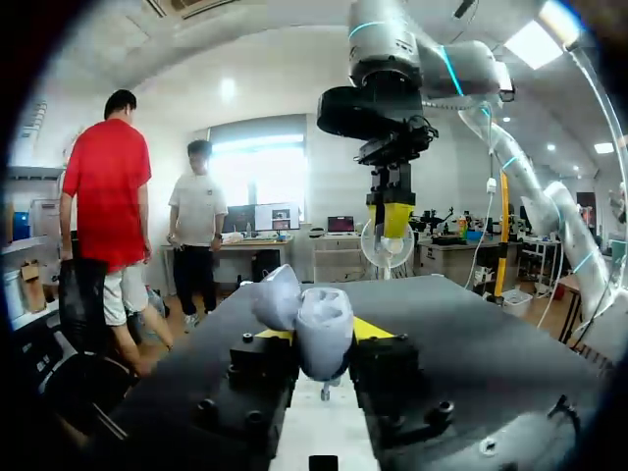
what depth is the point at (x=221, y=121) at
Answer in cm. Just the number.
249.0
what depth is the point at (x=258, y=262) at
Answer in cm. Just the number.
213.6
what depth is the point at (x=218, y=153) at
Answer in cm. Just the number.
281.3
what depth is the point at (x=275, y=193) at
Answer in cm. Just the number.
288.2
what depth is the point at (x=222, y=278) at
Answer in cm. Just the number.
278.2
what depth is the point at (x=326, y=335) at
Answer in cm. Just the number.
8.4
